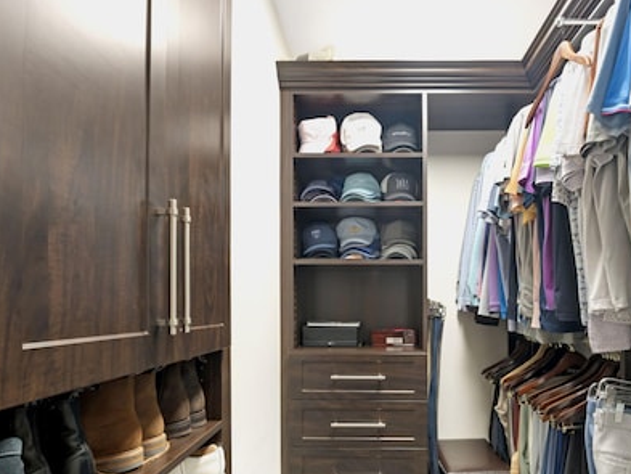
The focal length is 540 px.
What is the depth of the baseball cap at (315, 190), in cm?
238.7
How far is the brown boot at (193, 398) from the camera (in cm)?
117.8
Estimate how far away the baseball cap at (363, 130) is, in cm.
232.6
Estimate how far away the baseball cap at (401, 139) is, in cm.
233.4
